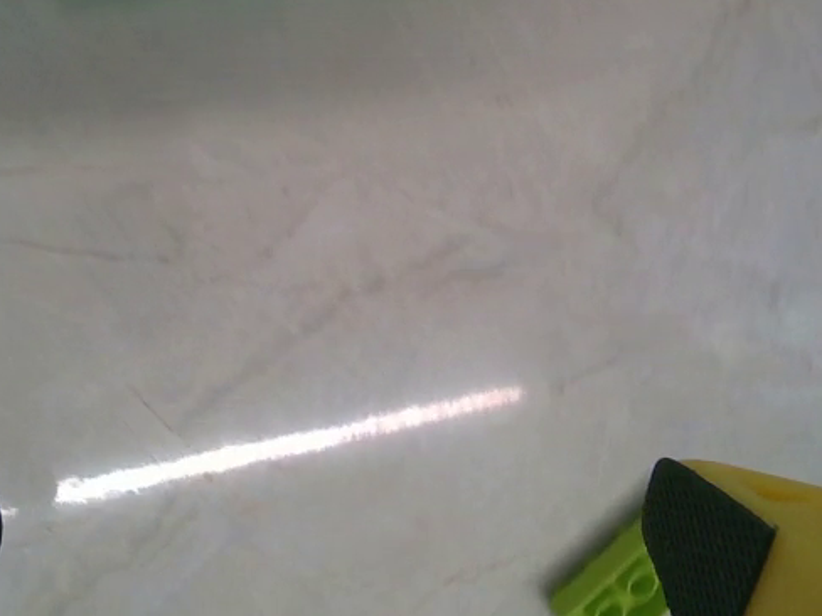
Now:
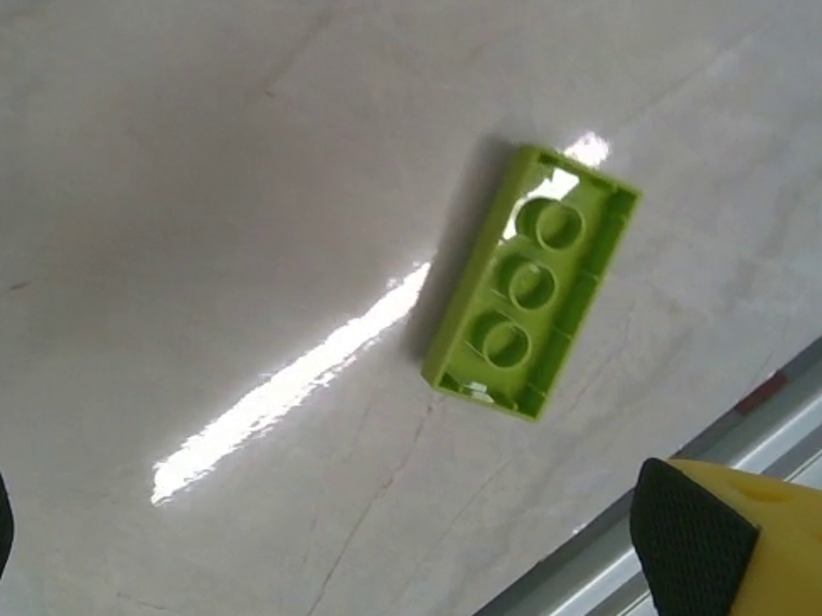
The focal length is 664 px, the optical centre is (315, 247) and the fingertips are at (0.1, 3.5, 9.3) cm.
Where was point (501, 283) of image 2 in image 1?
[623, 578]
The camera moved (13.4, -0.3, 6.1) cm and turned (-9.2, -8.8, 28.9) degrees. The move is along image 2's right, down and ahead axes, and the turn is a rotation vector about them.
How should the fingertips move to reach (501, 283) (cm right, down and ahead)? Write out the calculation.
Same point in image 1: (623, 578)
Lens distortion: small
Without the rotation = (623, 578) rotated by (9.2, 8.8, -28.9) degrees = (842, 263)
Parallax in x = 842 - 501 = 341 px
Pixels from centre = 842 - 315 = 527 px
Depth = (focal length × move right - pixels from centre × move ahead) / parallax = (664 × 13.4 - 527 × 6.1) / 341 = (8897.6 - 3214.7) / 341 = 5682.9 / 341 = 16.7 cm
Right of the camera = (x - centre x) × depth / focal length = (501 - 315) × 16.7 / 664 = 4.7 cm
Down from the camera = (y - centre y) × depth / focal length = (283 - 247) × 16.7 / 664 = 0.9 cm
Offset = (right, down, depth) - fingertips = (4.7, 0.9, 16.7) - (0.1, 3.5, 9.3) = (4.6, -2.6, 7.4) cm
Between the fingers? no
